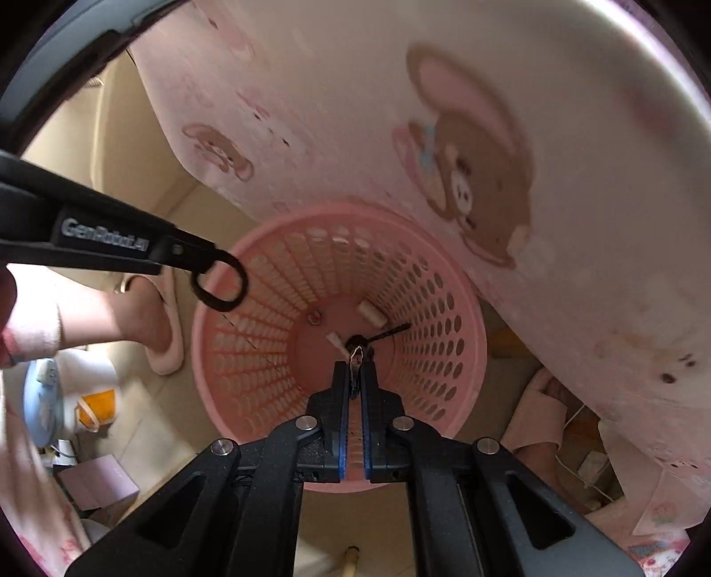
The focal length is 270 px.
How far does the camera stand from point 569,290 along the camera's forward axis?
0.227 ft

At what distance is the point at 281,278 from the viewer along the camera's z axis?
296mm

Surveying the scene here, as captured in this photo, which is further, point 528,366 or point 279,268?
point 528,366

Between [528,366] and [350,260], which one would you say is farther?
[528,366]

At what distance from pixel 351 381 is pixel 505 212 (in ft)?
0.290

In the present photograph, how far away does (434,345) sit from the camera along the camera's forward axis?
11.27 inches

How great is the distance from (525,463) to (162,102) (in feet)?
2.036

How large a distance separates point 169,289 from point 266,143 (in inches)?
13.79

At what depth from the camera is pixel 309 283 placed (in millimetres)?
346

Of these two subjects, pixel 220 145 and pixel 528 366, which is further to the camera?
pixel 528 366

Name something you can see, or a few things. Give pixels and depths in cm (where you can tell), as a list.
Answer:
- small shiny scrap (357, 357)
- pink basket (276, 249): 24.7 cm

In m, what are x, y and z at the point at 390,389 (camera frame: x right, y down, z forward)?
(0.051, 0.129, 0.377)

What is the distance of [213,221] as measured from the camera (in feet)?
1.494

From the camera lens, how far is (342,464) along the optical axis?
6.7 cm

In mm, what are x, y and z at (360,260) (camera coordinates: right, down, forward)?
(6, -44, 304)

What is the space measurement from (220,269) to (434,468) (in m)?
0.217

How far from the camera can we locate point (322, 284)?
36.4cm

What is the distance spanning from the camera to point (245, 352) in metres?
0.277
